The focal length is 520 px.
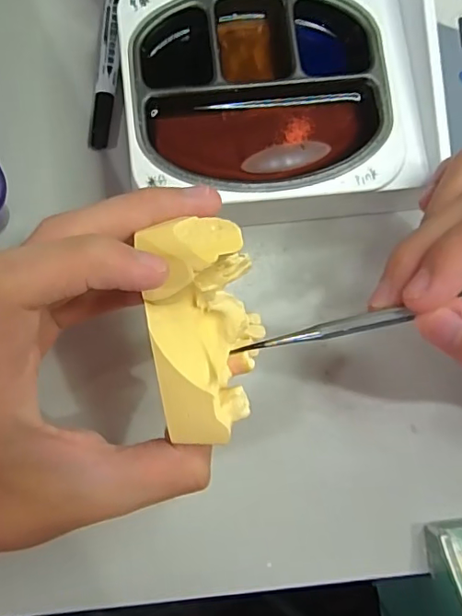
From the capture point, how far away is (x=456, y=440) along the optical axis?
282 mm

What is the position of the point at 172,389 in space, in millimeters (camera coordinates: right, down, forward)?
(-20, 26, 173)

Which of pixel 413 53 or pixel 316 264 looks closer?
pixel 413 53

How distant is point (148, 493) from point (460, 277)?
122 mm

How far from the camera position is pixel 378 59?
0.230m

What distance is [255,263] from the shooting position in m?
0.269

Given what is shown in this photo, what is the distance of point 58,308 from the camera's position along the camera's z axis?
0.655 feet

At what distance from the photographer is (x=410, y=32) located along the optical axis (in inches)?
9.21

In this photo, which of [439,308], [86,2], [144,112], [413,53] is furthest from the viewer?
[86,2]

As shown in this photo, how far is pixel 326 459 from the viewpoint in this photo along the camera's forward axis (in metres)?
0.270

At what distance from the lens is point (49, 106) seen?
0.250 meters

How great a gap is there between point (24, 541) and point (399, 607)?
22.7 cm

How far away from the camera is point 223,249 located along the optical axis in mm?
152

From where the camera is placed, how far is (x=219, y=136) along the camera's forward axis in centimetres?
23.5

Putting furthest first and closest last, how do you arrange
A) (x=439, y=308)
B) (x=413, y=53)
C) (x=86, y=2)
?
(x=86, y=2), (x=413, y=53), (x=439, y=308)

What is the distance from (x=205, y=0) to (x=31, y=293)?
6.48 inches

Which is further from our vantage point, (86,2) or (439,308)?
(86,2)

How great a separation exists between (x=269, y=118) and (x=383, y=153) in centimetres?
5.2

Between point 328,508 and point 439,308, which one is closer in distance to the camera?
point 439,308

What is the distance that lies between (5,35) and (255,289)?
0.184m

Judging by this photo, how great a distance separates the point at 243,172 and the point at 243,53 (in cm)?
5.8

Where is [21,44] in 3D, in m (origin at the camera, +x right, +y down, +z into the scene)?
(-0.110, -0.138, 0.247)

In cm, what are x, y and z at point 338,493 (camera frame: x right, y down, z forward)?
(4.8, 8.7, 27.1)
